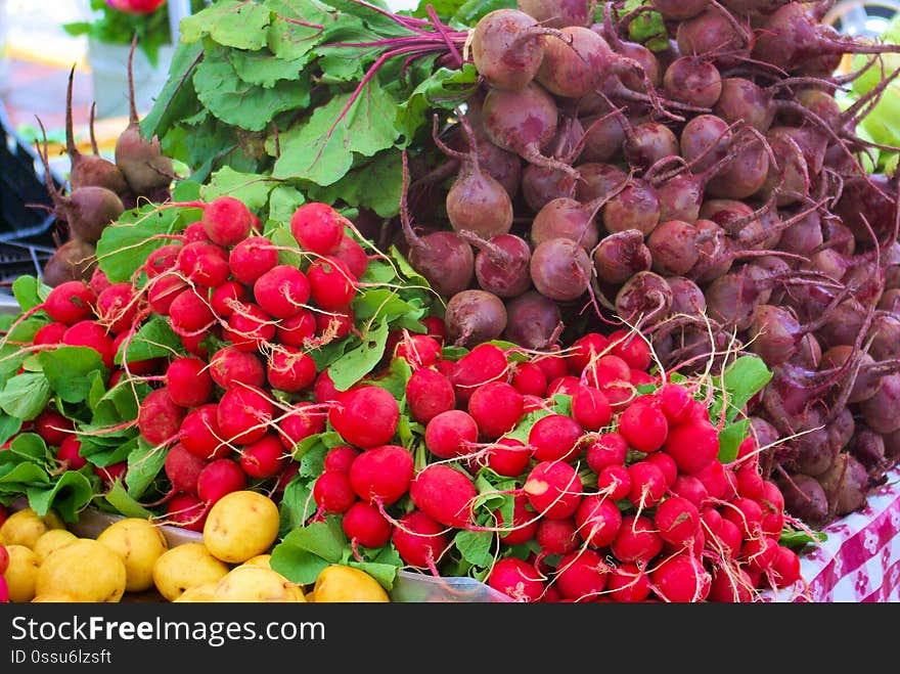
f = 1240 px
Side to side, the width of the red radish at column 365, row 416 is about 3.4 cm.
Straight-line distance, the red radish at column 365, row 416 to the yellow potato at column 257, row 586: 10.5 cm.
